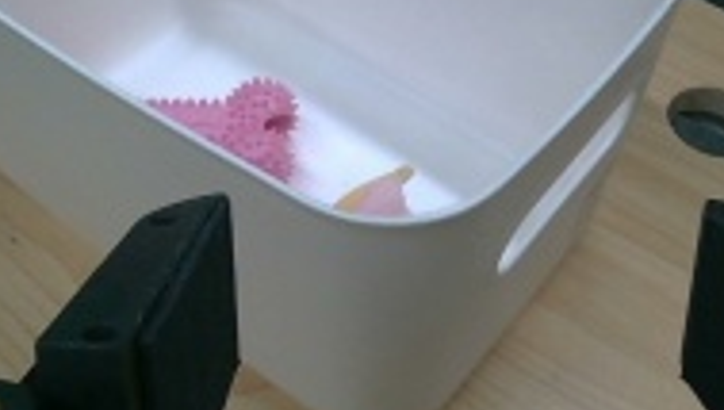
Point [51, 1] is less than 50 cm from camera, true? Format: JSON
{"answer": true}

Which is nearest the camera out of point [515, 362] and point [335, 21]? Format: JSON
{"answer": "point [515, 362]"}

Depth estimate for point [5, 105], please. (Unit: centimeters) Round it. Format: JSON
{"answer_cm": 30}

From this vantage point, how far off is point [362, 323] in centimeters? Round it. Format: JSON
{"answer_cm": 23}

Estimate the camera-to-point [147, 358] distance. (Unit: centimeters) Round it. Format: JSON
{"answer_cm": 7}

